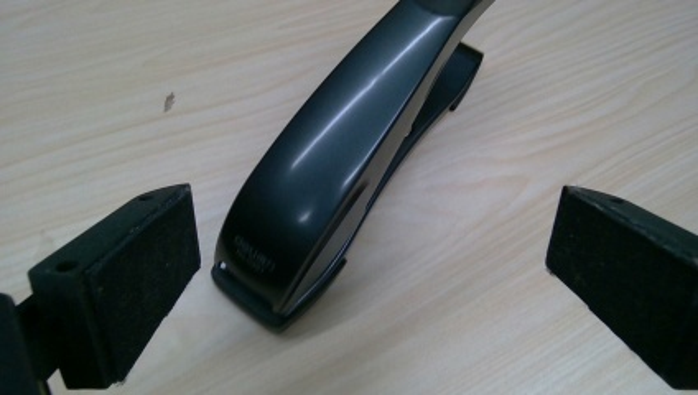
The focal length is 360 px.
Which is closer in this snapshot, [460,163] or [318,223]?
[318,223]

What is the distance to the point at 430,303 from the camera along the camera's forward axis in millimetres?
188

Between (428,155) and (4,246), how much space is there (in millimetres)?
240

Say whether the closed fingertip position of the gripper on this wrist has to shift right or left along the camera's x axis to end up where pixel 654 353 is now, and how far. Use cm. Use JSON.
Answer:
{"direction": "right", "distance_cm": 4.8}

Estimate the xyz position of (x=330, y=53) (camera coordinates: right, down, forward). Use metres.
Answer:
(-0.014, -0.107, 0.264)

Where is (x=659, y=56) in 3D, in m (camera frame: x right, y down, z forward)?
(0.256, -0.117, 0.293)

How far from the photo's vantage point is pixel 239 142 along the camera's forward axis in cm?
22.3

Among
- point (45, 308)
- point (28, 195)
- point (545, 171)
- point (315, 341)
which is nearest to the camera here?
point (45, 308)

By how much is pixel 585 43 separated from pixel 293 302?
312mm

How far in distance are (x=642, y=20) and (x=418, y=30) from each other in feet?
0.96

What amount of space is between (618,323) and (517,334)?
0.12 meters

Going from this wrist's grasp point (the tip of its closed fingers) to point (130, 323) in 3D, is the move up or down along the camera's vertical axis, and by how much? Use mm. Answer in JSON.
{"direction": "down", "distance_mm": 22}

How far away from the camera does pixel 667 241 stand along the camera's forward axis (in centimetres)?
6.5

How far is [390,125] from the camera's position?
142mm

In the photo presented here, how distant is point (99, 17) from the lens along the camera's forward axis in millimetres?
262

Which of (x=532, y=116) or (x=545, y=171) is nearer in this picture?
(x=545, y=171)

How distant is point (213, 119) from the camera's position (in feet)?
0.75

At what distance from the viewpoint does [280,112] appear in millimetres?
236

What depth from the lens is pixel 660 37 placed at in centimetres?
30.5

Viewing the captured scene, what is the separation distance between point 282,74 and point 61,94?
0.14 m

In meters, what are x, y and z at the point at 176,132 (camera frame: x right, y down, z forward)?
(-0.108, -0.041, 0.223)

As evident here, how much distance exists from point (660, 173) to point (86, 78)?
1.281ft

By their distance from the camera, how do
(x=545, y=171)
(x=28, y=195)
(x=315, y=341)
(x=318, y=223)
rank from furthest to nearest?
1. (x=545, y=171)
2. (x=28, y=195)
3. (x=315, y=341)
4. (x=318, y=223)

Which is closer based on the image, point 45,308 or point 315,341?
point 45,308

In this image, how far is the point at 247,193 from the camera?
14.1cm

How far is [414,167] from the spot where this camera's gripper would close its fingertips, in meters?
0.12

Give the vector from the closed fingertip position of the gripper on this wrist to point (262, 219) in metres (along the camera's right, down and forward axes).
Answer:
(-0.043, 0.007, 0.027)
